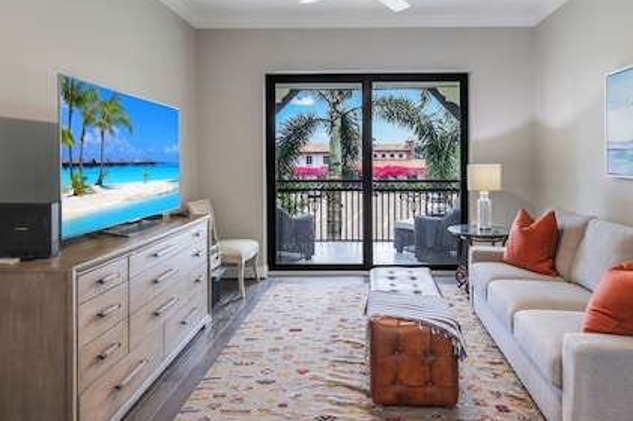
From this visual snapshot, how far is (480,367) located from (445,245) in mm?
2448

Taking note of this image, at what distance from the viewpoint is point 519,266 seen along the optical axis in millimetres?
3428

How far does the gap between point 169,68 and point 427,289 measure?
10.4 feet

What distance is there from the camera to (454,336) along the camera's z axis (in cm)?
241

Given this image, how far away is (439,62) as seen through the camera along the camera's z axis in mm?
4793

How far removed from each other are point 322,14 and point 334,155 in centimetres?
157

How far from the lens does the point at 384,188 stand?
5.16m

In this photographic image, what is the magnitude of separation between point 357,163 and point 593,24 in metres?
2.72

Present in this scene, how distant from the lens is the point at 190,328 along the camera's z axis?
3.48m

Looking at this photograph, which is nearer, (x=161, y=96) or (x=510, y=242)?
(x=510, y=242)

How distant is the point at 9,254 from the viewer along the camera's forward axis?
7.16 ft

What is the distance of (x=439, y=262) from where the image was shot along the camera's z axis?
525 centimetres

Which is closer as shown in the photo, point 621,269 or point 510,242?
point 621,269

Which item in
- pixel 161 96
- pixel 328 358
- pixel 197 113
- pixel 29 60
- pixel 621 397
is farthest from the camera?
pixel 197 113

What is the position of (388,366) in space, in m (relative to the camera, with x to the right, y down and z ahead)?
(0.40, 0.83, 2.46)

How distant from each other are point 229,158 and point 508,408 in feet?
12.4

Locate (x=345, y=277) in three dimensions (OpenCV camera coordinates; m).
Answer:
(0.34, 0.74, 5.13)

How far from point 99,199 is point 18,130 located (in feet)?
1.76

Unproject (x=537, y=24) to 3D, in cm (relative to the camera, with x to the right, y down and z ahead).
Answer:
(245, -205, 454)

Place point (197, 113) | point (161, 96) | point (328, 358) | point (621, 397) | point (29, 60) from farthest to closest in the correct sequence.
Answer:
1. point (197, 113)
2. point (161, 96)
3. point (328, 358)
4. point (29, 60)
5. point (621, 397)

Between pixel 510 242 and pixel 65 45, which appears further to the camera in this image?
pixel 510 242

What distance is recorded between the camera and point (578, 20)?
11.9 ft

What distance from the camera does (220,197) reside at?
520cm
